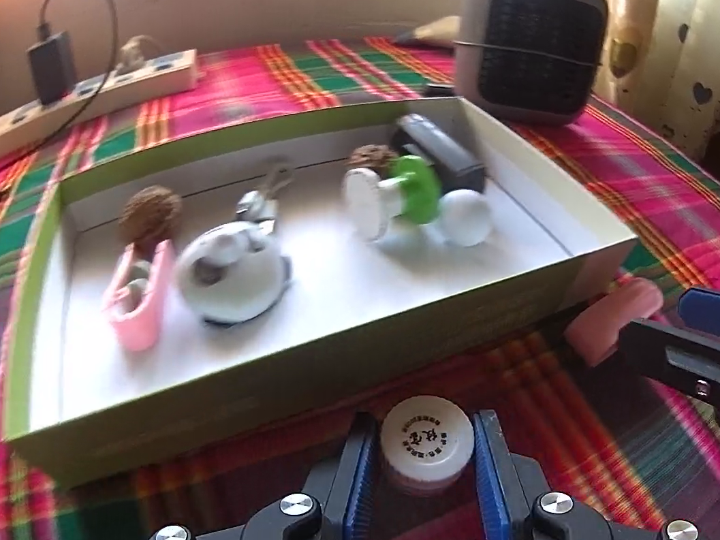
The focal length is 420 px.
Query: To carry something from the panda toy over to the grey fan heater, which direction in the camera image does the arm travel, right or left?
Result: right
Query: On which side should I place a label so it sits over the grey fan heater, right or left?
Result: right
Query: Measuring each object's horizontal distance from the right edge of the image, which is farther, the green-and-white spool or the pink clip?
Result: the pink clip
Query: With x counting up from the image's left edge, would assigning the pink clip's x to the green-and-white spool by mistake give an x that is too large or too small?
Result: too small
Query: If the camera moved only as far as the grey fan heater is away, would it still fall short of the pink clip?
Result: no
